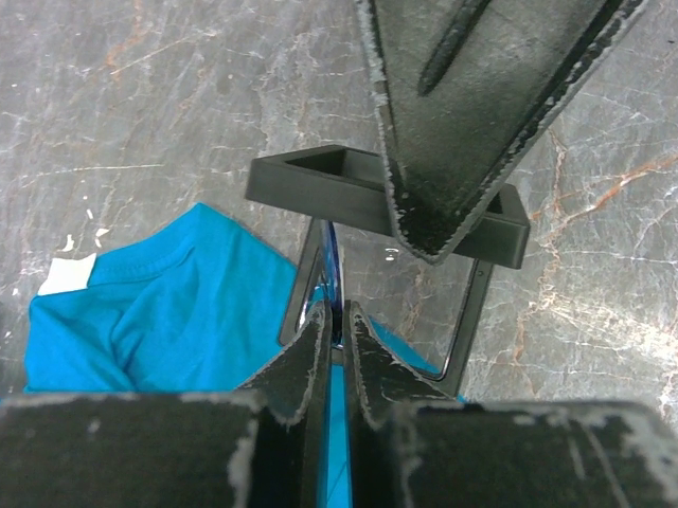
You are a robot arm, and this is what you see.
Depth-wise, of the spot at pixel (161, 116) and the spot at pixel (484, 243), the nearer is the spot at pixel (484, 243).
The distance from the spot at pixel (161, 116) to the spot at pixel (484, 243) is 25 cm.
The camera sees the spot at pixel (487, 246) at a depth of 10 cm.
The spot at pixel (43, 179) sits 30 cm from the camera.
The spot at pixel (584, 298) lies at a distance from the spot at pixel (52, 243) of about 30 cm.
